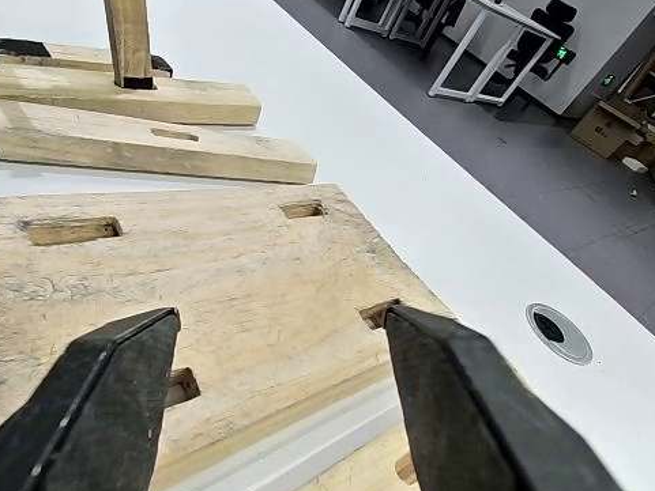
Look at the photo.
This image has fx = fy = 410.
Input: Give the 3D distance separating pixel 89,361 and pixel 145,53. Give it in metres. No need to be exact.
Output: approx. 0.28 metres
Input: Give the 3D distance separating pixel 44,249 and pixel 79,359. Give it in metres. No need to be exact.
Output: approx. 0.13 metres
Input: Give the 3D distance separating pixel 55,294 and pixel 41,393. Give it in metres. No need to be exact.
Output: approx. 0.11 metres
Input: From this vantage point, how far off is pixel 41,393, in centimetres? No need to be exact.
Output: approx. 6 centimetres
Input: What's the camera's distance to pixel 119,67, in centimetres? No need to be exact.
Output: approx. 28 centimetres
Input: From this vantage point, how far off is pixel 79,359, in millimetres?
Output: approx. 64 millimetres
